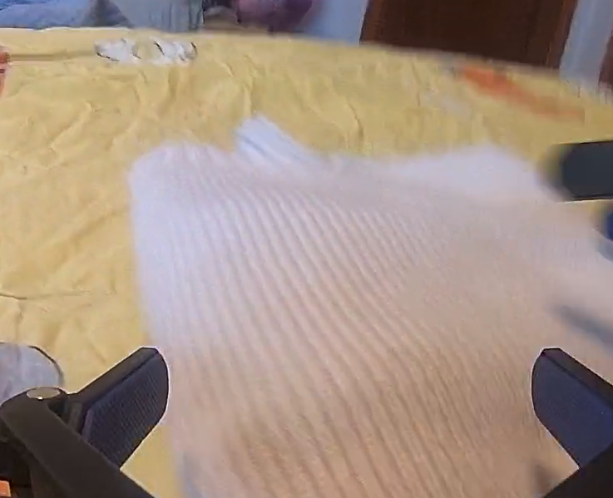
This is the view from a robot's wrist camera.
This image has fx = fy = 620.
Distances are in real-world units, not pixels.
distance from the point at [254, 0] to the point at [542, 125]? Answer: 147.7 centimetres
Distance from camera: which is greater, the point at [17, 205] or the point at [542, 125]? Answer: the point at [542, 125]
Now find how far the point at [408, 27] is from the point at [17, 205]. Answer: 219.4 centimetres
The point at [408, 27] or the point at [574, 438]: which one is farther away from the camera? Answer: the point at [408, 27]
